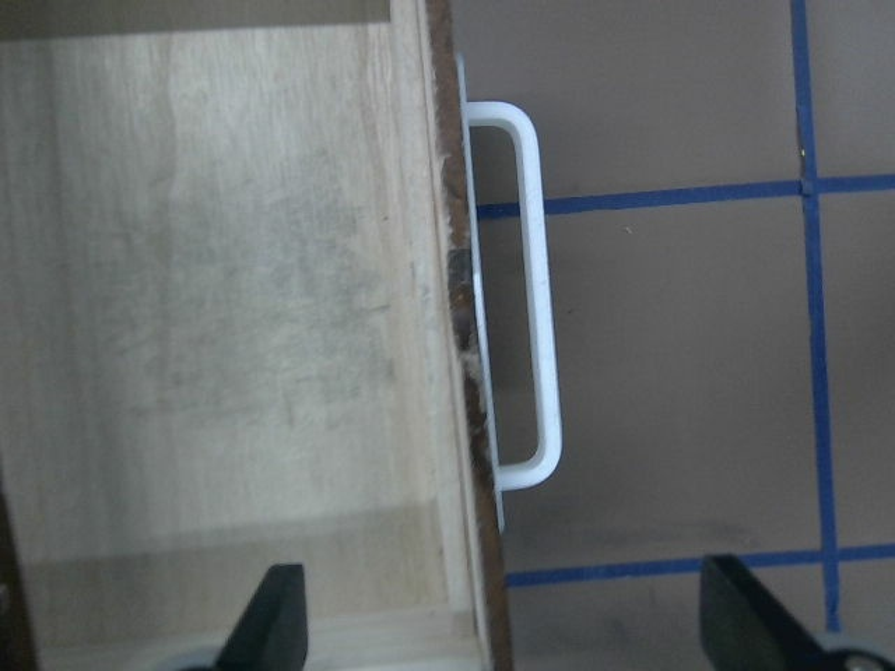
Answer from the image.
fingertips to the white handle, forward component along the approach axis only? 12.7cm
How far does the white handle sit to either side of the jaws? right by 0.8cm
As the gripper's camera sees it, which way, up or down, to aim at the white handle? up
